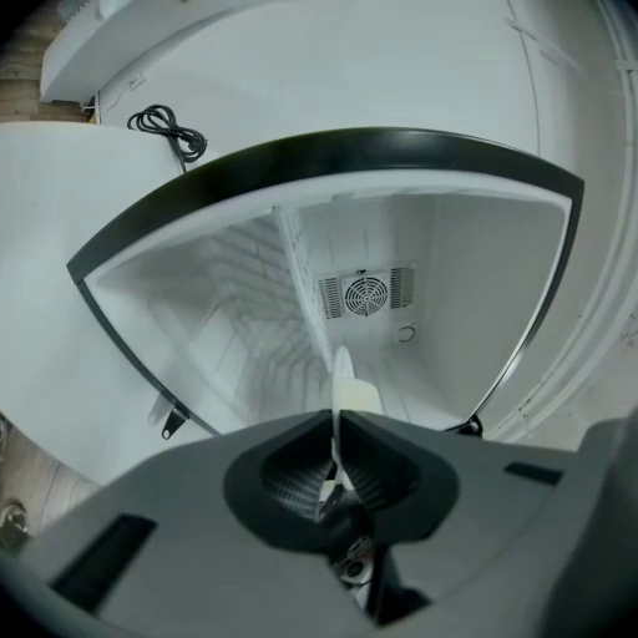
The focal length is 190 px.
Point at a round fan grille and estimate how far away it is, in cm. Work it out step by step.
Location: (365, 298)
Edges: (347, 303), (386, 287)
Span in pixels = sqrt((386 - 347)^2 + (303 - 287)^2) = 42 px
Real span ≈ 7.9 cm
Distance = focal length * real span / span in pixels = 190 * 7.9 / 42 = 35.7 cm
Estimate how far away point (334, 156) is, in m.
0.07
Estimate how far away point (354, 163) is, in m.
0.07
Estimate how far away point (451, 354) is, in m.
0.31
